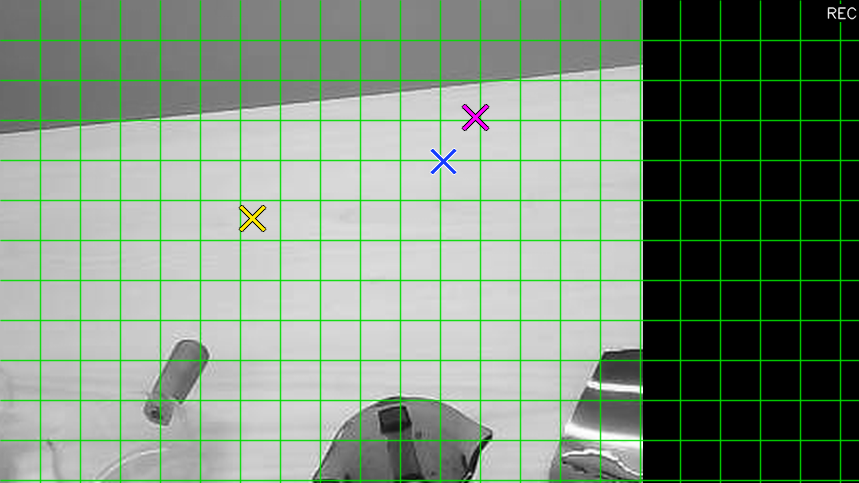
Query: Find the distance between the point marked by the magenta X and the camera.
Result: About 68.9 centimeters.
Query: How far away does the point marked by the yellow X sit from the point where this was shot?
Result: About 62.5 centimeters.
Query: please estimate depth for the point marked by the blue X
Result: About 64.1 centimeters.
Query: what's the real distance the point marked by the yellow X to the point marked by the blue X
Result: About 14.7 centimeters.
